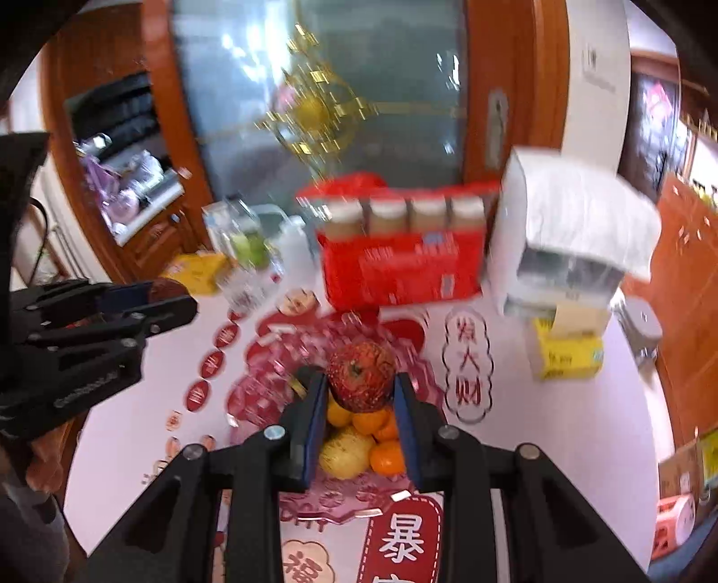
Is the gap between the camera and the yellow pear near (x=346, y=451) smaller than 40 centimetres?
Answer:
yes
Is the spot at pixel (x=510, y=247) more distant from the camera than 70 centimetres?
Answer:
no
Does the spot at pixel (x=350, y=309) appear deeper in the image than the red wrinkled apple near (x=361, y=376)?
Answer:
yes
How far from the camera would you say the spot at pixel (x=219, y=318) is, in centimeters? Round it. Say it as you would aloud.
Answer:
fifty-three centimetres
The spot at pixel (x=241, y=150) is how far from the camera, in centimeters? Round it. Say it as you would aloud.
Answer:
fifty-one centimetres
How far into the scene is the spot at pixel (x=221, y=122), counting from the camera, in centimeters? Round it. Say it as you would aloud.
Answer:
forty-six centimetres
